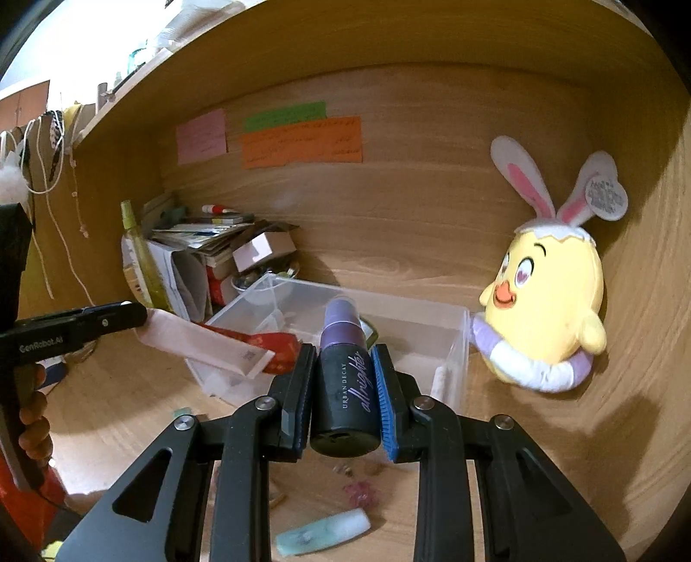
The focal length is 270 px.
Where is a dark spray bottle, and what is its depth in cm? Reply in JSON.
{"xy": [346, 385], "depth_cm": 9.1}
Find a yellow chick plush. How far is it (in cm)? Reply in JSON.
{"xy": [547, 302], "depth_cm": 18.4}
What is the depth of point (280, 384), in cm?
9.2
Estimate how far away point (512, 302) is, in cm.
21.9
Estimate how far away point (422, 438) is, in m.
0.066
